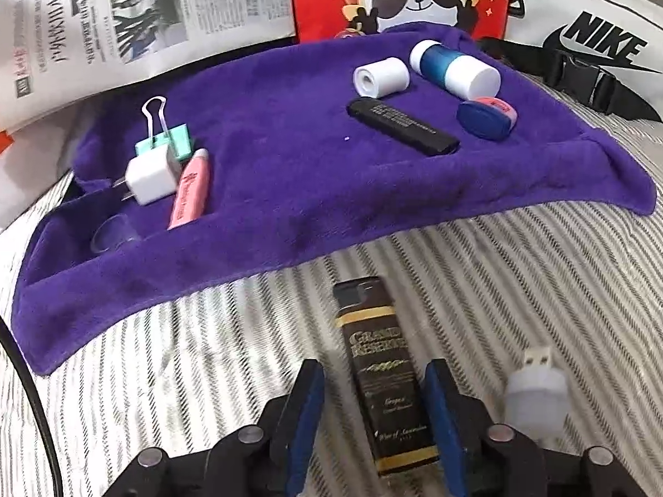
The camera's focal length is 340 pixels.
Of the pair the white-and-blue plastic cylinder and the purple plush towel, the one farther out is the white-and-blue plastic cylinder.
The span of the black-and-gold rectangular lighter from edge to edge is 2.1 centimetres.
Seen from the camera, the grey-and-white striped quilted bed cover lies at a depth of 13.6 centimetres.
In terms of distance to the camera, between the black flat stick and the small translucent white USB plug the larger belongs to the black flat stick.
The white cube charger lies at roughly 16.1 centimetres from the camera.
